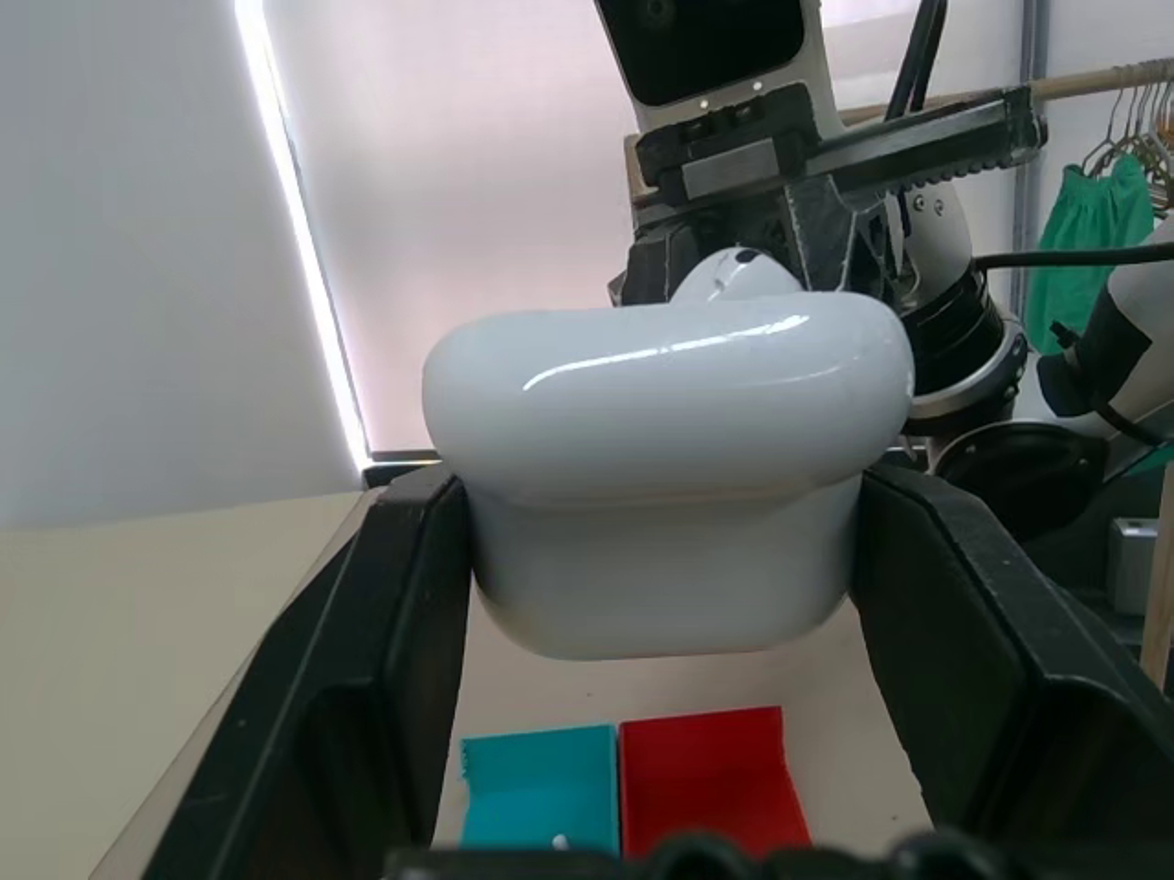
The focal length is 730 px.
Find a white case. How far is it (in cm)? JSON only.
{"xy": [668, 459], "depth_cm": 7.6}
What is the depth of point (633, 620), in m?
0.094
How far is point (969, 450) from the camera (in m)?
0.307
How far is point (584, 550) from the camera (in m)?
0.089
